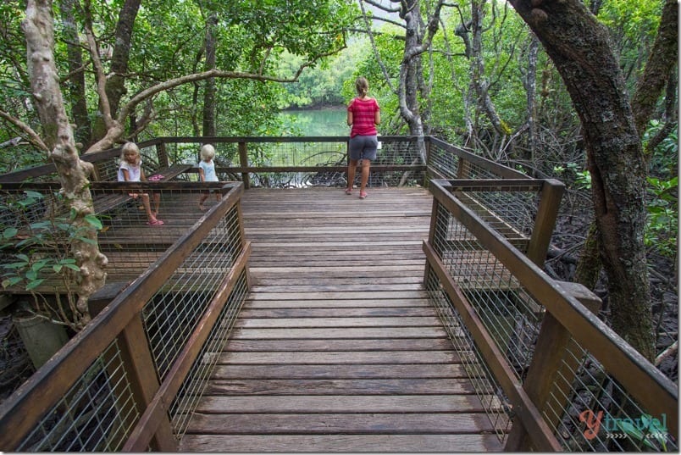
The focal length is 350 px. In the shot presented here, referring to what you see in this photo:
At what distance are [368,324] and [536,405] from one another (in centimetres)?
142

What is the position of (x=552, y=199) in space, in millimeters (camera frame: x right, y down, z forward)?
(1689, -222, 2762)

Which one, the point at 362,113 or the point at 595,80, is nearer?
the point at 595,80

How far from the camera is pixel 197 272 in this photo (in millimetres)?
3338

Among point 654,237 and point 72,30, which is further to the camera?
point 72,30

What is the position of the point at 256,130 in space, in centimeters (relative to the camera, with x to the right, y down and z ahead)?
(-212, -243, 873)

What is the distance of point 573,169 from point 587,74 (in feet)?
14.8

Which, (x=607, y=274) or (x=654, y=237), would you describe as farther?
(x=654, y=237)

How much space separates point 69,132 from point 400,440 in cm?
296

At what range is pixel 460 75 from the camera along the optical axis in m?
10.7

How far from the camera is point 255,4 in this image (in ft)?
19.2

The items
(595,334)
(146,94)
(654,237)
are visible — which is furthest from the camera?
(146,94)

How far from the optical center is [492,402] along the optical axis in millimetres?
1989

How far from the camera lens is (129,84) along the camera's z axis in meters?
8.97

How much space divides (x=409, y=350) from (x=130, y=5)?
620 centimetres

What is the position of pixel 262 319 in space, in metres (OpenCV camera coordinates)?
(-0.63, 0.75, 2.81)

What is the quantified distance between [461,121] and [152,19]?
8205mm

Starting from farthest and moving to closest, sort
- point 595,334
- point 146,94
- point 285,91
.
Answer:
1. point 285,91
2. point 146,94
3. point 595,334

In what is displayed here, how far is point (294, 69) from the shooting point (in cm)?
2511

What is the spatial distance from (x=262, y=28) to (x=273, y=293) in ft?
16.6

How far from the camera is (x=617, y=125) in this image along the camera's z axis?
232 cm

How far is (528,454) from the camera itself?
4.69 ft

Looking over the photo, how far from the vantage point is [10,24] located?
15.8ft
